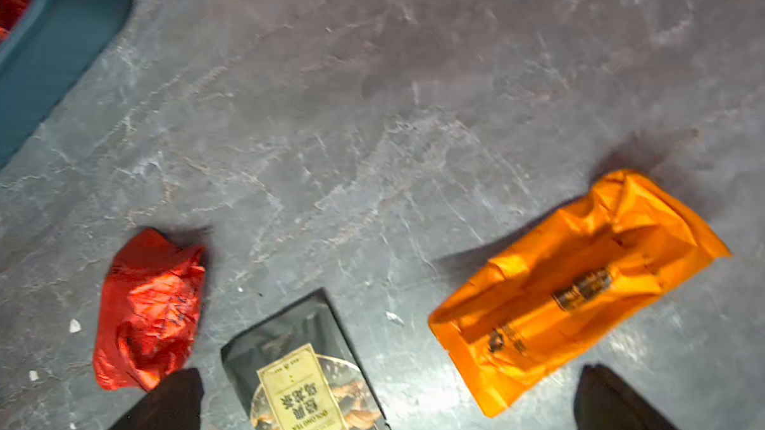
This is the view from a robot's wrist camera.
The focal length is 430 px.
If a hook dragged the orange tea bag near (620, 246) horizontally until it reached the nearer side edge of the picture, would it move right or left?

right

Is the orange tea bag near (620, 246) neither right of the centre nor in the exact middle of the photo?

no

